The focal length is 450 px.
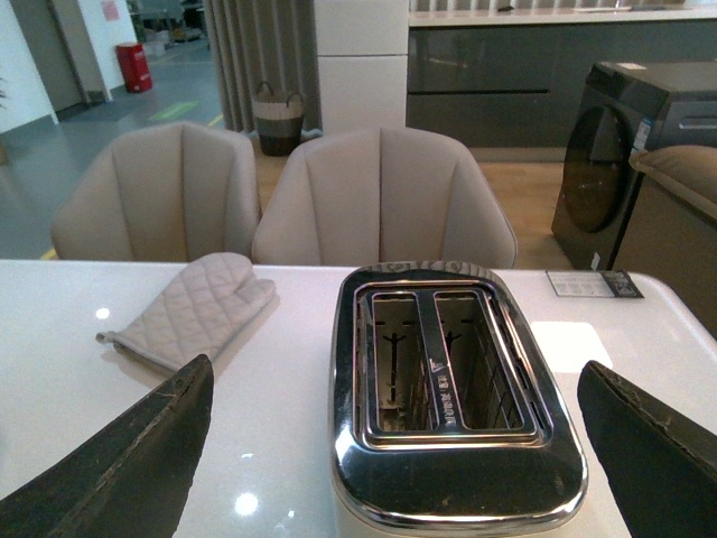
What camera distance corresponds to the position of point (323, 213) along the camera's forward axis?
91.4 cm

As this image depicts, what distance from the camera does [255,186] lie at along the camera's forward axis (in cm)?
92.5

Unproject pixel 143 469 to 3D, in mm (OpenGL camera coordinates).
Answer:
(-35, -32, -72)

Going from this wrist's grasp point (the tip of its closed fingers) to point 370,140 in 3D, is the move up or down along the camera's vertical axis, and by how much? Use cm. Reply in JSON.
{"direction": "up", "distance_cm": 28.9}

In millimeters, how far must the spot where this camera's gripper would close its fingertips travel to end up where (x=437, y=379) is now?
233

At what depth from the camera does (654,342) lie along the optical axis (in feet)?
2.062

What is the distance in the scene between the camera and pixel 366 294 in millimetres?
404

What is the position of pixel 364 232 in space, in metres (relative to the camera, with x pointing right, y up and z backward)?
(0.012, 0.086, -0.936)

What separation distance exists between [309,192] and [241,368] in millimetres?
424

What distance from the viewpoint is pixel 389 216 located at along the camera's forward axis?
3.046ft

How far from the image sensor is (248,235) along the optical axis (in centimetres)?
90.2

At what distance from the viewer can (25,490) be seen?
0.203 feet

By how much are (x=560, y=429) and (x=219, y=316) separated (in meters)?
0.485

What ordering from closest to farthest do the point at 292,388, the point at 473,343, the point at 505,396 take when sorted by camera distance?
the point at 505,396 → the point at 473,343 → the point at 292,388

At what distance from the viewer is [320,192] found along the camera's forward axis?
0.901 metres

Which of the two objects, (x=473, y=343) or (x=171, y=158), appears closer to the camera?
(x=473, y=343)

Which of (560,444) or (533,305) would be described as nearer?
(560,444)

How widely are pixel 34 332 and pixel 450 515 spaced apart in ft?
2.245

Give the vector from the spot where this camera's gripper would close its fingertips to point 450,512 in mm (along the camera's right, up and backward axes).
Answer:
(40, -101, -129)

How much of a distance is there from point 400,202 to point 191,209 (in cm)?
47.3

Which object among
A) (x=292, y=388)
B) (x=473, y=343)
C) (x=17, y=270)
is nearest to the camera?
(x=473, y=343)

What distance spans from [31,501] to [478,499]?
0.733ft

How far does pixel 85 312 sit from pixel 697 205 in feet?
5.065

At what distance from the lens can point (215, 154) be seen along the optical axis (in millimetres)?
942

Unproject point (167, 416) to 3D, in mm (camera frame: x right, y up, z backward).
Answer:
(-34, -25, -78)

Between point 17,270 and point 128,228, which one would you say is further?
point 128,228

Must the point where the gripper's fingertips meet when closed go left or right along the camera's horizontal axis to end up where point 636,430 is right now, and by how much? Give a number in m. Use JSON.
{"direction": "right", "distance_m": 0.043}
